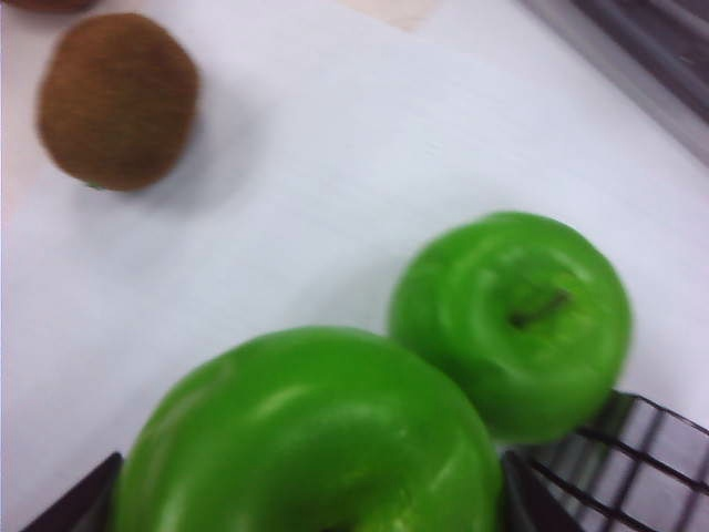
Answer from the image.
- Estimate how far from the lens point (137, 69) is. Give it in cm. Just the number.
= 19.1
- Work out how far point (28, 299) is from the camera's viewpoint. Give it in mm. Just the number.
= 224
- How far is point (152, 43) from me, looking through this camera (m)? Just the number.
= 0.195
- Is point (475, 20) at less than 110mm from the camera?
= No
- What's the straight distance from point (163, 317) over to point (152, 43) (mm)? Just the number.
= 112
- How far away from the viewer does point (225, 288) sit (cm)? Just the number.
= 22.5
